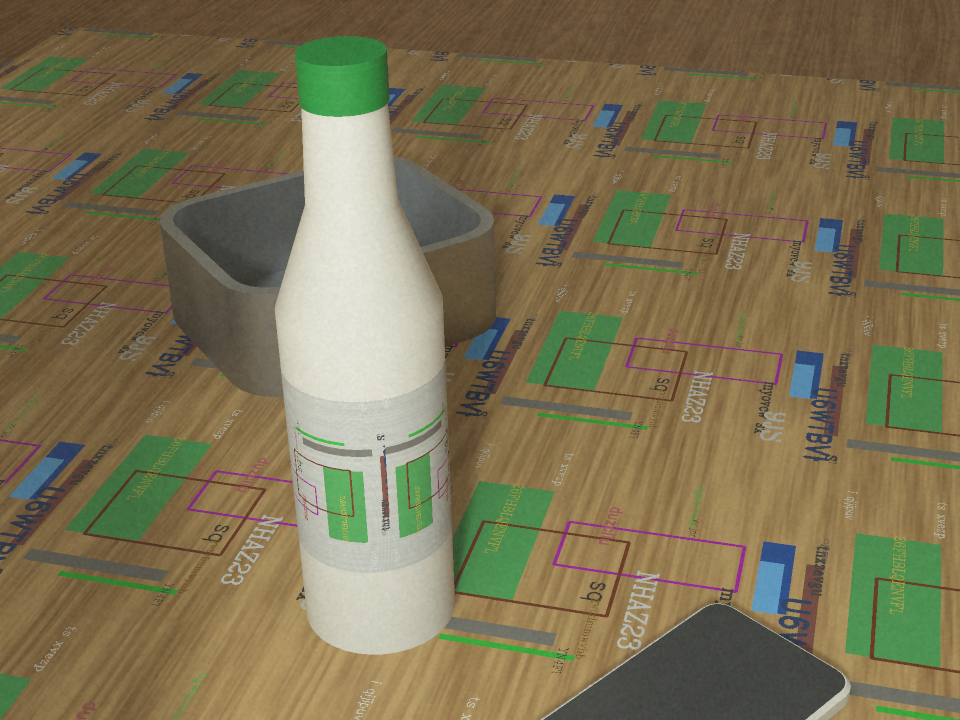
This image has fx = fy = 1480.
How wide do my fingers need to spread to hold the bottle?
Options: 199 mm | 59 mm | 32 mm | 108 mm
59 mm
